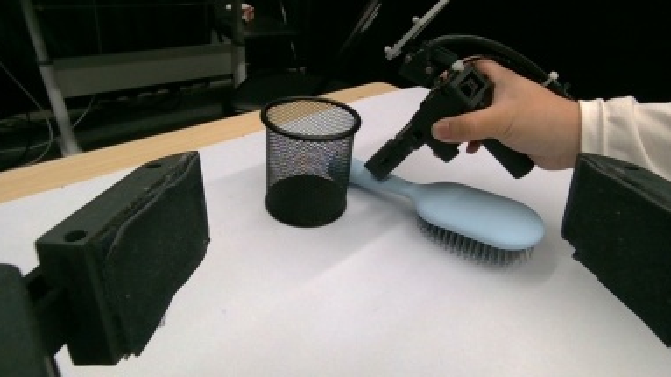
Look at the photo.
**What's the cup at (312, 125)'s width? I need it in centimetres.**
7.3

**longest dimension the cup at (312, 125)
I need it in centimetres.**
12.8

**Q: distance between the cup at (312, 125) and the handle at (514, 160)? I need it in centimetres.**
19.5

